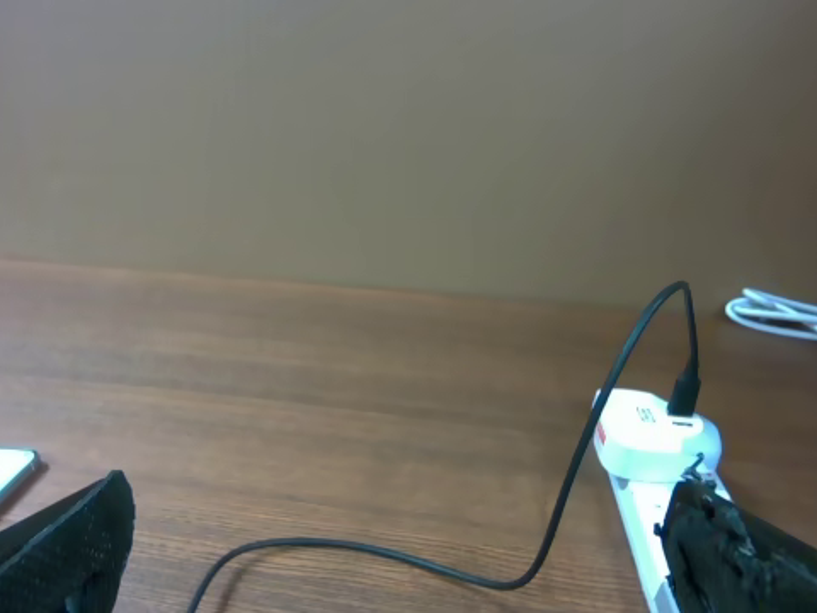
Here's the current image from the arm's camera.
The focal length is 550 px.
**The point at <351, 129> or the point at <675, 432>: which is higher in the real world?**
It's the point at <351, 129>.

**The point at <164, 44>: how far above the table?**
It's 251 mm up.

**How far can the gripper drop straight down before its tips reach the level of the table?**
The drop is 189 mm.

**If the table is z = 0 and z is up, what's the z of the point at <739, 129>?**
It's 203 mm up.

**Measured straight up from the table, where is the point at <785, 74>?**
Its height is 255 mm.

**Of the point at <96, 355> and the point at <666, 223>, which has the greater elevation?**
The point at <666, 223> is higher.

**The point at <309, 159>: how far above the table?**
Its height is 145 mm.

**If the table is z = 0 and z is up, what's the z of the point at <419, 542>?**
Its height is 0 mm.

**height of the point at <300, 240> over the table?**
It's 53 mm up.

